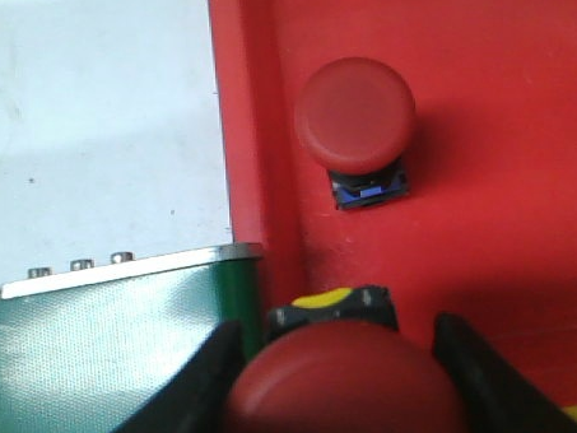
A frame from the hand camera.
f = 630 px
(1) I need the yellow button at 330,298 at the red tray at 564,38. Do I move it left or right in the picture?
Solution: right
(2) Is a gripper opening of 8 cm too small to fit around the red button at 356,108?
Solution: No
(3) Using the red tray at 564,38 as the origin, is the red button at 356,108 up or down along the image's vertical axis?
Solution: down
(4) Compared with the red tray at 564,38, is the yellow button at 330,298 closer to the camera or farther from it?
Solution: closer
